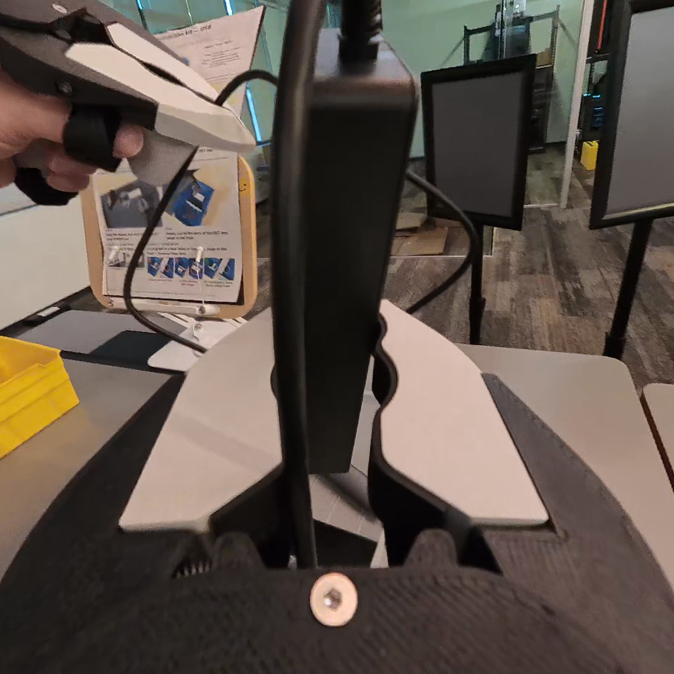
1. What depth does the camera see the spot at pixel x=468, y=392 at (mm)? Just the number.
89
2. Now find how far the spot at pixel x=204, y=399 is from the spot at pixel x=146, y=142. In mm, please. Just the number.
188
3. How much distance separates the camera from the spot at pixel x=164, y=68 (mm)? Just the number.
207
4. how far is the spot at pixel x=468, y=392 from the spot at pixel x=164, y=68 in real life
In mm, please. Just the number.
232
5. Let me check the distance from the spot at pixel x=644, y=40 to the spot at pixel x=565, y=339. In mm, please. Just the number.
1497
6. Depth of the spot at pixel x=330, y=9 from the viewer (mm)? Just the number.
2784
